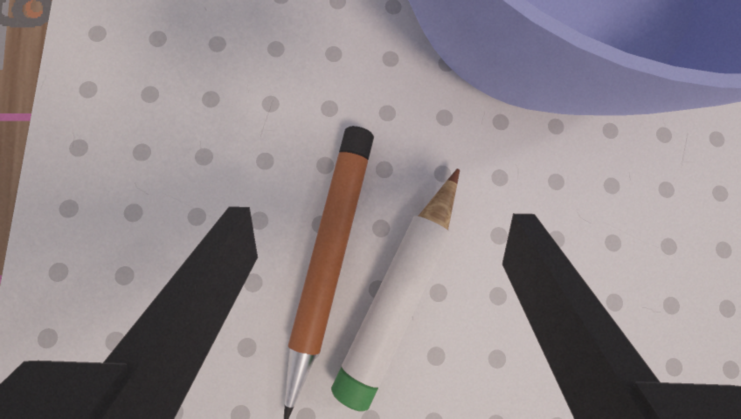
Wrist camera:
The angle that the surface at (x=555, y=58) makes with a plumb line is 7 deg.
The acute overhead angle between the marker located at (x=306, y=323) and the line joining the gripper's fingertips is 78 deg.
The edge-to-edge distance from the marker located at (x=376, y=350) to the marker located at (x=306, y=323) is 0.9 cm.
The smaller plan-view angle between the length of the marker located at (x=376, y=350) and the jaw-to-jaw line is 65 deg.
